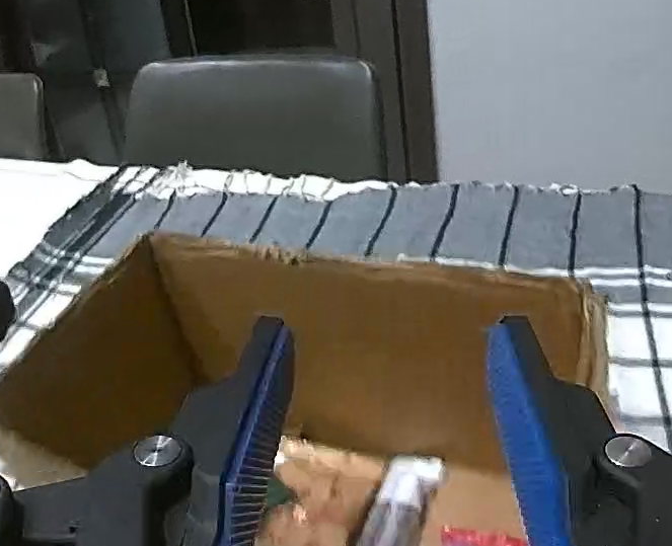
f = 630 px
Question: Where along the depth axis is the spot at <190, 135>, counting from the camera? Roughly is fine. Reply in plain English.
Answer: 77cm from the camera.

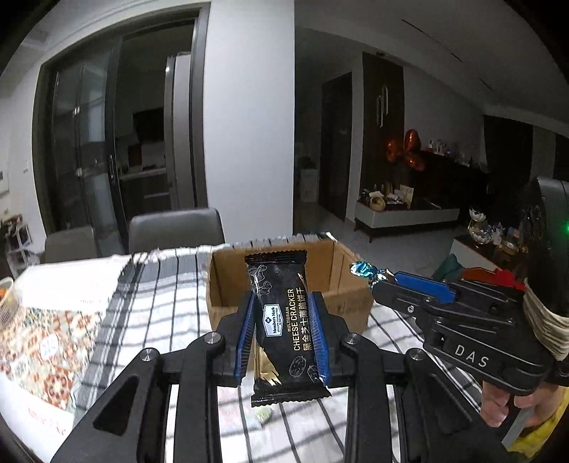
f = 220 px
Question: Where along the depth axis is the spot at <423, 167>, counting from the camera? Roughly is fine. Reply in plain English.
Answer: 215cm from the camera.

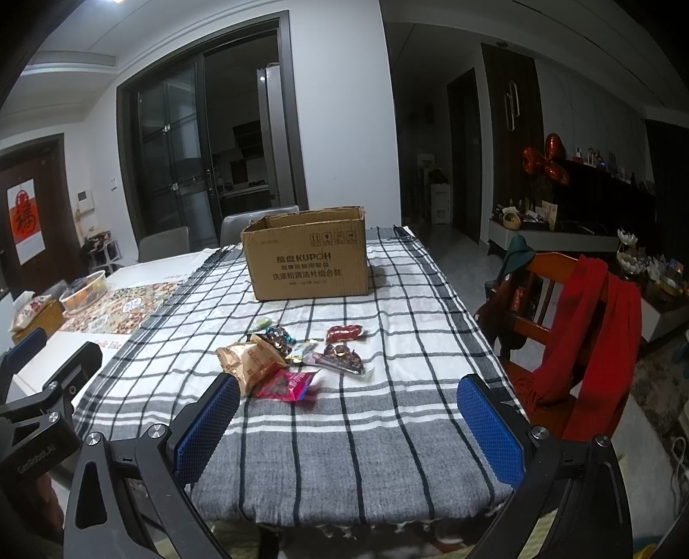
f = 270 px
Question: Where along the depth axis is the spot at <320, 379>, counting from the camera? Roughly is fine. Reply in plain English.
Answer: 33cm from the camera.

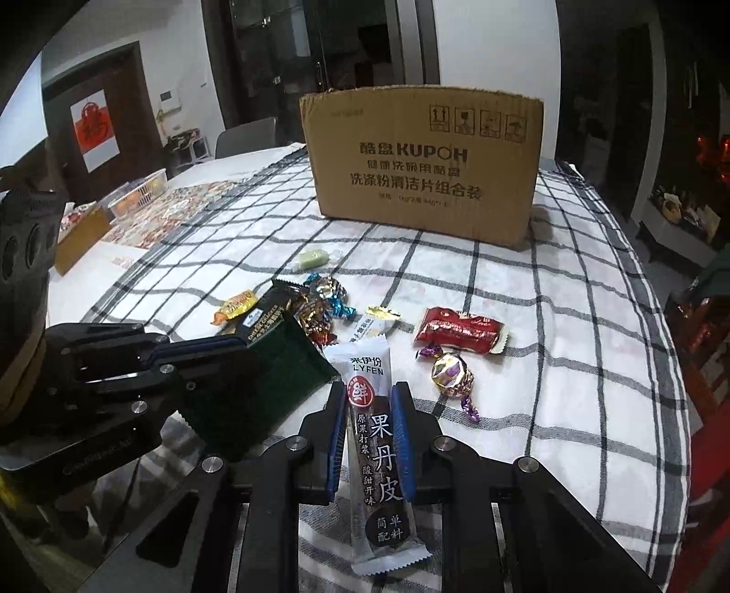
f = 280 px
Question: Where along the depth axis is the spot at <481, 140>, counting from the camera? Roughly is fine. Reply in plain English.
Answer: 19cm from the camera.

